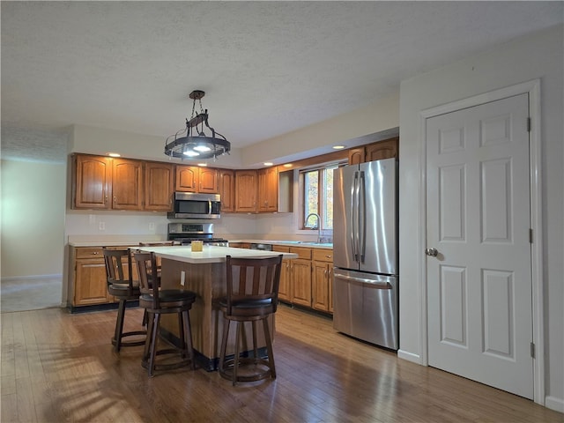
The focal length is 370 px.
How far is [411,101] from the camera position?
327cm

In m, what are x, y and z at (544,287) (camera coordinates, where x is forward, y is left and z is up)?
(2.39, -1.71, -0.50)

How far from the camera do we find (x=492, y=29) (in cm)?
245

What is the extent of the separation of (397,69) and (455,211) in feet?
4.18

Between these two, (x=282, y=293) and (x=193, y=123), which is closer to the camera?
(x=193, y=123)

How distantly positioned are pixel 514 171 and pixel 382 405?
5.98ft

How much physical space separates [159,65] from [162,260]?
190 cm

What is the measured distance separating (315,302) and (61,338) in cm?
279

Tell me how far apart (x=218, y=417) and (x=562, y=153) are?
268 centimetres

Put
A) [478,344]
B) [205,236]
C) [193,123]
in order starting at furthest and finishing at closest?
[205,236]
[193,123]
[478,344]

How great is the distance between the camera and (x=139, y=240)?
18.4 feet

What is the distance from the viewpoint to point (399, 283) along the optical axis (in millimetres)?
3338

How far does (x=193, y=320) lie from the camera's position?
3.15 metres

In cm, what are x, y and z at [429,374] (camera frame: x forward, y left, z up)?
(286, -115, -127)

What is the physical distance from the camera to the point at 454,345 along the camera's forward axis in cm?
288

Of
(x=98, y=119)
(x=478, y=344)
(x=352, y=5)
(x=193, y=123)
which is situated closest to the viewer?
(x=352, y=5)

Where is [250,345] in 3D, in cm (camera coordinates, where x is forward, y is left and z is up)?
(306, 26, -112)

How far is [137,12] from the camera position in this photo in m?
2.27

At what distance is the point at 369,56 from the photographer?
112 inches

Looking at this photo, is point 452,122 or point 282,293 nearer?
point 452,122

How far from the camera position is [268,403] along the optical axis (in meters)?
2.34

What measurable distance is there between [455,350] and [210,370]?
1.92 meters

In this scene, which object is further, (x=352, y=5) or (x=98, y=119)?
(x=98, y=119)
